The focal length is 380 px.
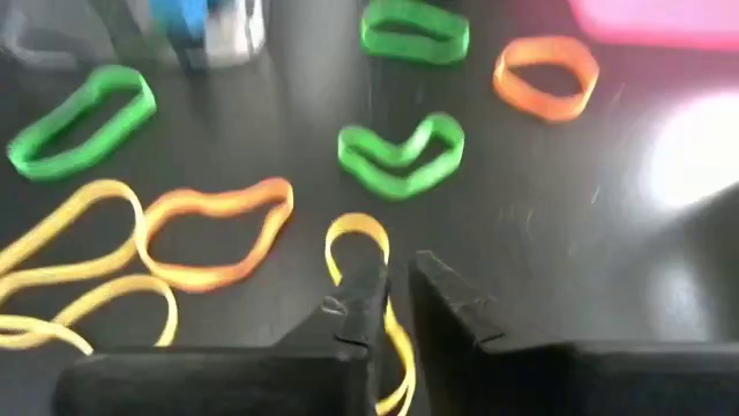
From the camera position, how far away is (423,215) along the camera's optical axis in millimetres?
182

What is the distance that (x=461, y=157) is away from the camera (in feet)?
0.654

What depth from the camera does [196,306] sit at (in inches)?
6.00

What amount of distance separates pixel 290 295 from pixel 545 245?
0.398ft

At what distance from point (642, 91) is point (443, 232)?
0.574 ft

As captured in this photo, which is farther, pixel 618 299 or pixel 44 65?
pixel 44 65

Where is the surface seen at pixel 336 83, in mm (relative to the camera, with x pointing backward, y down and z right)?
(-218, -71, -18)

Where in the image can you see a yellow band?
(360, 250)

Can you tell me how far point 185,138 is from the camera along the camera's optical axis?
0.192m

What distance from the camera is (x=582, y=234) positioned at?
0.184 metres

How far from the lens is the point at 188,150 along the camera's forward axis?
0.188m

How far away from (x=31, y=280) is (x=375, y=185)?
0.151m

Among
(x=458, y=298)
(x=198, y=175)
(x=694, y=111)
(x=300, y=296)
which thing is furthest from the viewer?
(x=694, y=111)

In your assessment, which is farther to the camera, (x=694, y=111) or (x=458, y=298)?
(x=694, y=111)

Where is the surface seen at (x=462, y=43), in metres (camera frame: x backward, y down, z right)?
(-0.241, -0.104, 0.061)

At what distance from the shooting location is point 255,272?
16.1cm

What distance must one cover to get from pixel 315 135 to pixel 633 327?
0.174 m

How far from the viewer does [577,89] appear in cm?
23.3
